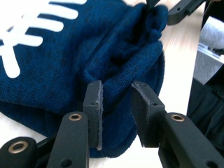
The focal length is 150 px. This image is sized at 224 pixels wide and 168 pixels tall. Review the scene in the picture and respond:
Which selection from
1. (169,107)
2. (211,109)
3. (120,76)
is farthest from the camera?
(211,109)

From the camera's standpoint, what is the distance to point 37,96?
0.388 feet

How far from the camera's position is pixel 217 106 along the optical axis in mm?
344

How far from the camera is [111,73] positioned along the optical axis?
0.142 m

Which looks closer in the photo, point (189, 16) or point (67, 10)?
point (67, 10)

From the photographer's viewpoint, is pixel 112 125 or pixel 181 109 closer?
pixel 112 125

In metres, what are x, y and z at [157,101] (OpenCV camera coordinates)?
(0.023, 0.009, 0.079)

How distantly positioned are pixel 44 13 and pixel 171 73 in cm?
18.3

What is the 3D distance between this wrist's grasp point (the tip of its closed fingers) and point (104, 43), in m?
0.055

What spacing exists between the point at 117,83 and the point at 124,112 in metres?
0.042

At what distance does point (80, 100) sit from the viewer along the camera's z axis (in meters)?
0.127

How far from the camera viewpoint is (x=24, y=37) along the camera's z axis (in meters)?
0.130

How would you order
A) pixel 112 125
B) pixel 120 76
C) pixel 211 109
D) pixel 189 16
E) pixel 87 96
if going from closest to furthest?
1. pixel 87 96
2. pixel 120 76
3. pixel 112 125
4. pixel 189 16
5. pixel 211 109

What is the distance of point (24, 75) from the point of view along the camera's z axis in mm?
119

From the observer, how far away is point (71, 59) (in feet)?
0.439

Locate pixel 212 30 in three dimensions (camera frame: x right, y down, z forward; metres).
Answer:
(0.929, -0.490, 1.452)

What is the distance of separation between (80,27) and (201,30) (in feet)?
5.221

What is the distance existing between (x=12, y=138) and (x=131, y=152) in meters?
0.123

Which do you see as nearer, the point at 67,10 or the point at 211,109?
the point at 67,10

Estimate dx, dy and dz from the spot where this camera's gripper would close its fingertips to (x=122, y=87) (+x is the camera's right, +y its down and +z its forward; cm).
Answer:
(0.4, -0.5, -0.2)

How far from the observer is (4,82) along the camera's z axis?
112 mm

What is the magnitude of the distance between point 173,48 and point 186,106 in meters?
0.098

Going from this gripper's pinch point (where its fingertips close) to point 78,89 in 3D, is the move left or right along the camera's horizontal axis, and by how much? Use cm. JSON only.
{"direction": "left", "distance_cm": 3.2}

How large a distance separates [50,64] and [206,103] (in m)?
0.344

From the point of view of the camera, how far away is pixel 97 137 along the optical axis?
0.077 meters

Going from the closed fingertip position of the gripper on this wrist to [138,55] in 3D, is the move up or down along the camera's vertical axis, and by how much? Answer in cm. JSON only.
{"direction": "up", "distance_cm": 3.1}

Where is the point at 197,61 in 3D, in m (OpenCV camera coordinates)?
(0.679, -0.181, 1.240)
